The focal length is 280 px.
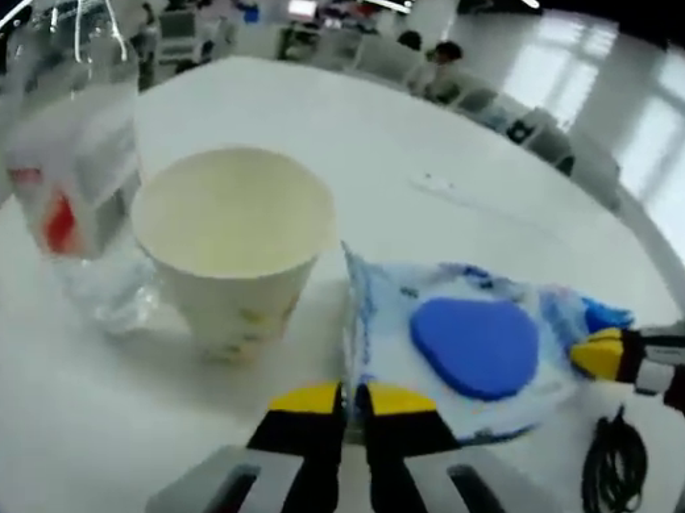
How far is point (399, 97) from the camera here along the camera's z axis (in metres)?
0.67

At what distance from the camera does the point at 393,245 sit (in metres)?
0.22

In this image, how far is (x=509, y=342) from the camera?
0.539ft

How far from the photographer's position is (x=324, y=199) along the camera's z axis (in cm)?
10.3

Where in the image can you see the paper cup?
(236,262)

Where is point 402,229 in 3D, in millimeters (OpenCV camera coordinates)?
(52, -24, 240)

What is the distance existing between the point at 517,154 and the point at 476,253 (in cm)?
69.5

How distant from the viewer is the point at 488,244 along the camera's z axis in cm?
26.9

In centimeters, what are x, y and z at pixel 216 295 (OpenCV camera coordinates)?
(-3.6, 1.1, 7.4)

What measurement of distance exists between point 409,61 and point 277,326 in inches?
88.98

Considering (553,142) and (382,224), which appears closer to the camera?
(382,224)

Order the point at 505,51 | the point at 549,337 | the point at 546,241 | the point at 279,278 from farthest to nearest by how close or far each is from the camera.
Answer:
1. the point at 505,51
2. the point at 546,241
3. the point at 549,337
4. the point at 279,278

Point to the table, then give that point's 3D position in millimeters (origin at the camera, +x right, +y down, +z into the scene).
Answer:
(314, 115), at (-44, -215, 386)

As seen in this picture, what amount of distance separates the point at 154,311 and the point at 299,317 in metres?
0.09

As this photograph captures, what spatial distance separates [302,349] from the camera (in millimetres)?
142

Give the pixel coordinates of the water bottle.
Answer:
[75,167]

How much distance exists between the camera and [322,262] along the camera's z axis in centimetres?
18.8

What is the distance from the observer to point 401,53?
1.66m

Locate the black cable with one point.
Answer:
(614,470)

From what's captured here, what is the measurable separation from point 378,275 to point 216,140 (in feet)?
0.77

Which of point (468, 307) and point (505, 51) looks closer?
point (468, 307)
